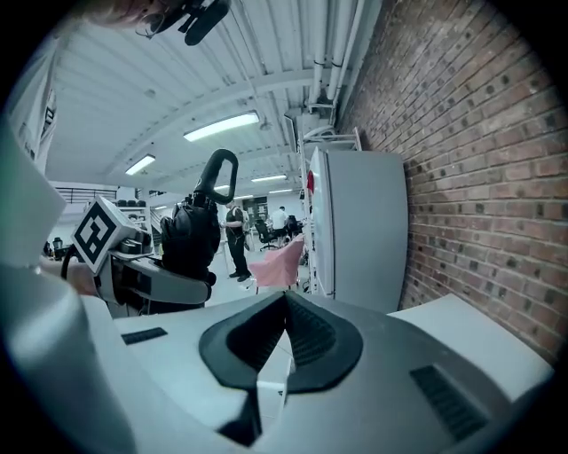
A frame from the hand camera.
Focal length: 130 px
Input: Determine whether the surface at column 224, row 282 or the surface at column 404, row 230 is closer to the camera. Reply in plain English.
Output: The surface at column 404, row 230 is nearer the lens.
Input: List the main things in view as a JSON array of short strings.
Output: ["gripper", "black and white marker panel", "black looped handle", "brick wall", "tall white cabinet or fridge", "pink draped item", "people", "ceiling lights", "office chair"]
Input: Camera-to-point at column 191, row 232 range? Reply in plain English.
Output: Estimated at 14.9 cm.
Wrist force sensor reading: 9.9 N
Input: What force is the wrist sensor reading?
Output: 9.9 N
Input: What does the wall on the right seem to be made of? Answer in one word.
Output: Brick
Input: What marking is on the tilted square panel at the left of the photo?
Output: A black and white geometric pattern
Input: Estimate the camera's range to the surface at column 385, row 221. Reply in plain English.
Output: It's about 65.9 cm away.
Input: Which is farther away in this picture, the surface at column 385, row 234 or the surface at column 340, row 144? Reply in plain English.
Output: the surface at column 340, row 144
